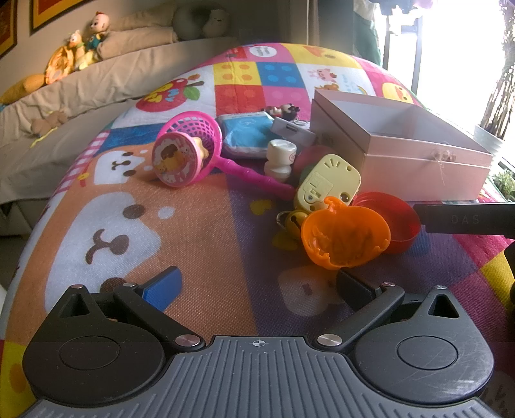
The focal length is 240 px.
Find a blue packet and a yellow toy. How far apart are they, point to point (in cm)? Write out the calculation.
Blue packet: at (248, 135), depth ≈ 25.1 cm
Yellow toy: at (328, 183), depth ≈ 17.6 cm
Offset across the image ≈ 8.8 cm
Depth offset = 25.1 − 17.6 = 7.5 cm
Distance = √(offset across the image² + depth offset²) = √(8.8² + 7.5²) = 11.6 cm
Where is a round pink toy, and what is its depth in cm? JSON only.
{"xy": [174, 161], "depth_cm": 22.1}
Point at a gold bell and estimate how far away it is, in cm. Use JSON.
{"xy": [294, 220], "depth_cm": 17.1}
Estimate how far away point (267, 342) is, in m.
0.061
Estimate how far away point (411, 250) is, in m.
0.166
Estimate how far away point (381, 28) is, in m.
2.048
